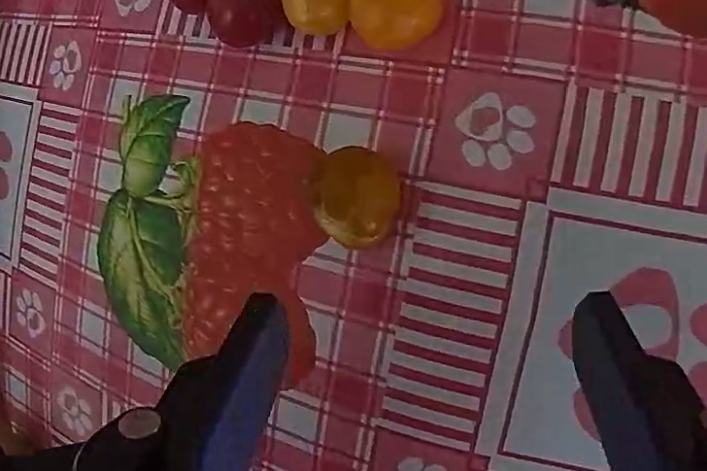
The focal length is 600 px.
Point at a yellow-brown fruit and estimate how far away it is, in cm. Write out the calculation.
Position in the image: (356, 197)
Endpoints: (344, 247), (368, 149)
Size in the image = sqrt((368 - 344)^2 + (247 - 149)^2) = 101 px
True size ≈ 2.3 cm
Distance from the camera = focal length * true size / size in the image = 600 * 2.3 / 101 = 13.7 cm
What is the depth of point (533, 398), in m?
0.135
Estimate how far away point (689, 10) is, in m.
0.133
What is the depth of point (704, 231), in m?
0.128
